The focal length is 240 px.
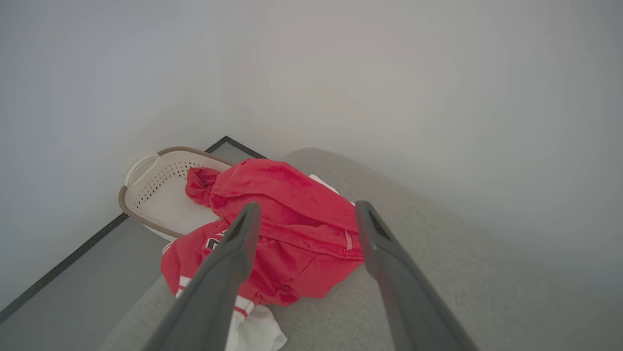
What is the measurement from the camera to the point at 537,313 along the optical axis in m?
0.33

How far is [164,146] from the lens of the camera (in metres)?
0.67

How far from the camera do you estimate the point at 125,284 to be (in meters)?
0.52

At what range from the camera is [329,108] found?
0.60 m

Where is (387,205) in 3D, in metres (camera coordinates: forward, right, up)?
(0.418, 0.134, -0.063)

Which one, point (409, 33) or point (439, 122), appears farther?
point (439, 122)

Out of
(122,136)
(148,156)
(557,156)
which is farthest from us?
(148,156)

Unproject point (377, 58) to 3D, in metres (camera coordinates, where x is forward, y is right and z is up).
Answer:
(0.463, 0.131, 0.216)

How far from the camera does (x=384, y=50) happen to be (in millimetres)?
448

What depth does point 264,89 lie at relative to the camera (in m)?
0.67

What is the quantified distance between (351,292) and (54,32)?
1.872 feet

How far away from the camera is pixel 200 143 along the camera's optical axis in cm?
80.6

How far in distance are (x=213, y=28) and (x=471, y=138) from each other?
655 mm

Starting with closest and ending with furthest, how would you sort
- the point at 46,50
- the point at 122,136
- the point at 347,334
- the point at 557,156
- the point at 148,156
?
the point at 347,334, the point at 46,50, the point at 557,156, the point at 122,136, the point at 148,156

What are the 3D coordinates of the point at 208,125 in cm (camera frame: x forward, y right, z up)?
(79.5, -34.0, 14.5)

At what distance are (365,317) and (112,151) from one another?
0.60 metres

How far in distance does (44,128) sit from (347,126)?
589 millimetres

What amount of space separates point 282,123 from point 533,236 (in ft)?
2.27

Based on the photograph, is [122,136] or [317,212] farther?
[122,136]

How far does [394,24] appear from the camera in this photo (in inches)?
16.19

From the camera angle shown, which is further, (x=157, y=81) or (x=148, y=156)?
(x=148, y=156)

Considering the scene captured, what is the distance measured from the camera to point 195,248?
1.013 ft

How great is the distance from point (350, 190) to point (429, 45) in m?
0.29
